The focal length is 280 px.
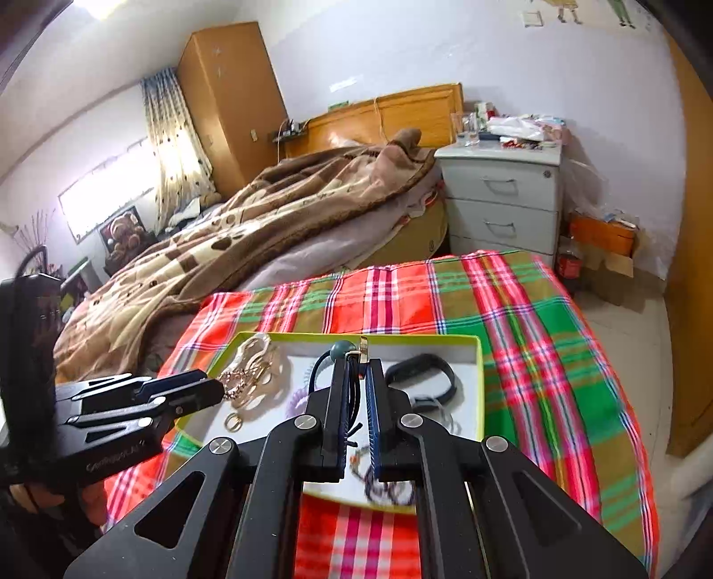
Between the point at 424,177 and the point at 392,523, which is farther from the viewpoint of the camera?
the point at 424,177

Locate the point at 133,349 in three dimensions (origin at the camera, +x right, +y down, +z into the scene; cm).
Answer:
(-49.9, 11.5, 46.3)

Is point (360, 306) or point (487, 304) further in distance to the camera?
point (360, 306)

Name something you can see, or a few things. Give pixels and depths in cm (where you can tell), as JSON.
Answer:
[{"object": "teal bead", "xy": [343, 348], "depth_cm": 13.1}, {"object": "black cord necklace", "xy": [352, 397]}]

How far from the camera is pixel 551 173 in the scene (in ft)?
1.79

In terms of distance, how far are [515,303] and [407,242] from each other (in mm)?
576

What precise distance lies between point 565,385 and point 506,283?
15.8 centimetres

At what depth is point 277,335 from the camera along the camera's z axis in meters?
0.30

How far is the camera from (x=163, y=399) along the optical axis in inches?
4.71

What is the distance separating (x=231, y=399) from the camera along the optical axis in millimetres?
242

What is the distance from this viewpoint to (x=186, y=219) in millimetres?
1988

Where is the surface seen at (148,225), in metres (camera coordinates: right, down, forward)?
(-1.832, -0.658, 1.871)

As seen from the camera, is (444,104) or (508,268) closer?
(508,268)

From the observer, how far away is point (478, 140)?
0.70 metres

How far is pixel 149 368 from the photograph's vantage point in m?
0.46

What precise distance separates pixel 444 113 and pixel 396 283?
3.466ft

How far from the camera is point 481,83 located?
83.4cm

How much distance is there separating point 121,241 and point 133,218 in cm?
26.1
